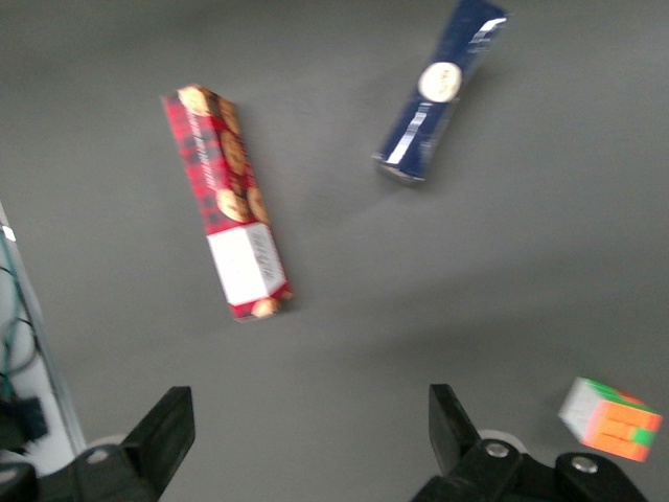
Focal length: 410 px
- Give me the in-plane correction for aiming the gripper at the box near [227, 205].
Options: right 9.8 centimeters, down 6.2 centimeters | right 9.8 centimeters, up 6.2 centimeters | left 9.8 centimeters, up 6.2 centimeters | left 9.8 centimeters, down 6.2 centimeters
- left 9.8 centimeters, up 6.2 centimeters
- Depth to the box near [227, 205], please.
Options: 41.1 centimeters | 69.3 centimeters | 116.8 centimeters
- 41.1 centimeters
